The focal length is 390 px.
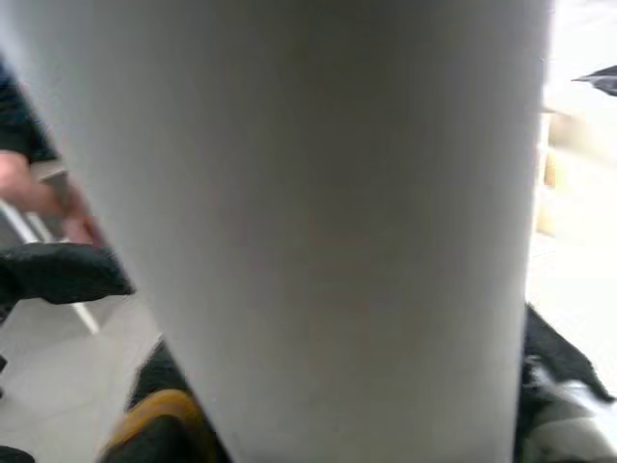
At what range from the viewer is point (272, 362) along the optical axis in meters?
0.06

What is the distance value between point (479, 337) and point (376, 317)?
0.02 meters

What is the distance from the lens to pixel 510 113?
4.3 centimetres

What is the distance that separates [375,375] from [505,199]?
0.096 feet

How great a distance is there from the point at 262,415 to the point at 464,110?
0.172ft

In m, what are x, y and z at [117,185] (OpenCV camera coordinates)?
(-0.024, -0.005, 0.048)

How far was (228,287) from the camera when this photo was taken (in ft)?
0.16

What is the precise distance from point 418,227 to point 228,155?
22 millimetres

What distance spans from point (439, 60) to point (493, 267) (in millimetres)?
28

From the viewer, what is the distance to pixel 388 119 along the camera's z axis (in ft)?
0.13

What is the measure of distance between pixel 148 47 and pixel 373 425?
0.06m

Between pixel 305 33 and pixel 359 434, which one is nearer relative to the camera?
pixel 305 33

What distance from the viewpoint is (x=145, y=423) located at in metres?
0.06

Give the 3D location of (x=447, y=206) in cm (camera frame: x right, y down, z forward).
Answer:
(1.6, -0.3, 4.4)

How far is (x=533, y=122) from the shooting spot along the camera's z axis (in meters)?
0.05

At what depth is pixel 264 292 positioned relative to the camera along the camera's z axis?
48 millimetres

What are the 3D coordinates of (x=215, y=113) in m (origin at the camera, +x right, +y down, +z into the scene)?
(-0.010, -0.012, 0.040)

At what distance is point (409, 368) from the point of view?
2.15 inches

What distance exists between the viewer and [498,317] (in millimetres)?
57
